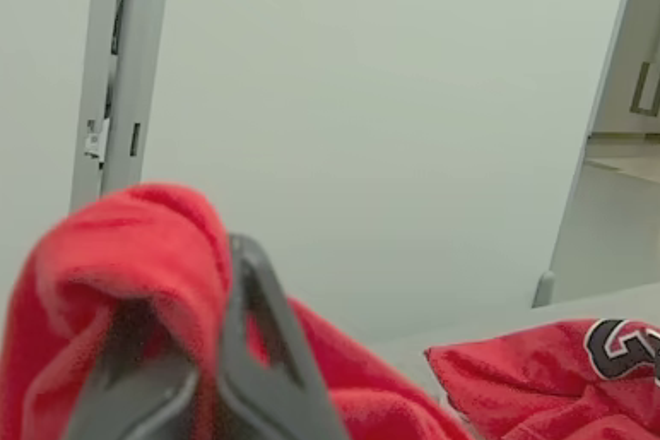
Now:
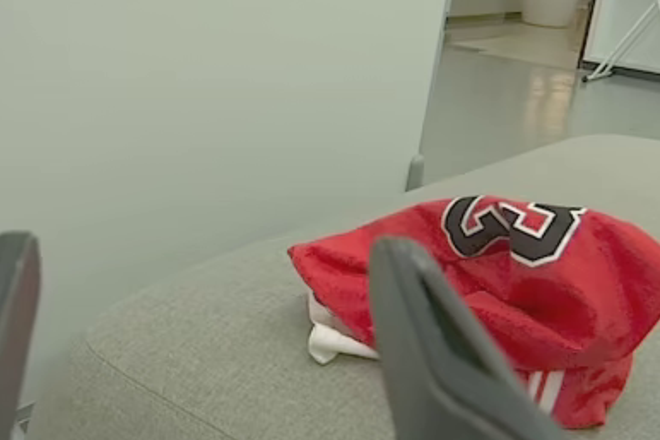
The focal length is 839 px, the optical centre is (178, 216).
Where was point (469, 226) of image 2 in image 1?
[613, 349]
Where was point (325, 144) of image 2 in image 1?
[455, 251]
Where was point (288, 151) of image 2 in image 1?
[417, 254]
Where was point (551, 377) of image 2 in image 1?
out of view
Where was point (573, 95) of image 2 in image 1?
out of view
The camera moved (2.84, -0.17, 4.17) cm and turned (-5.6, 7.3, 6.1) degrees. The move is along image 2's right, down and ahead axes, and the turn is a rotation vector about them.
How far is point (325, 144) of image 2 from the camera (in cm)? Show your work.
Match in image 1: (455, 251)
Lens distortion: small
Corrected for the turn = (455, 251) rotated by (5.6, -7.3, -6.1) degrees = (339, 146)
Shift in x = 339 − 325 = 14 px
Pixels from centre = 339 − 178 = 161 px
Depth = (focal length × move right − pixels from centre × move ahead) ÷ shift = (839 × 2.84 − 161 × 4.17) ÷ 14 = (2382.76 − 671.37) ÷ 14 = 1711.39 ÷ 14 = 122.2 cm
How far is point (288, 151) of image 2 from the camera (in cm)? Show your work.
Match in image 1: (417, 254)
Lens distortion: small
Corrected for the turn = (417, 254) rotated by (5.6, -7.3, -6.1) degrees = (304, 153)
Shift in x = 304 − 288 = 16 px
Pixels from centre = 304 − 178 = 126 px
Depth = (focal length × move right − pixels from centre × move ahead) ÷ shift = (839 × 2.84 − 126 × 4.17) ÷ 16 = (2382.76 − 525.42) ÷ 16 = 1857.34 ÷ 16 = 116.1 cm
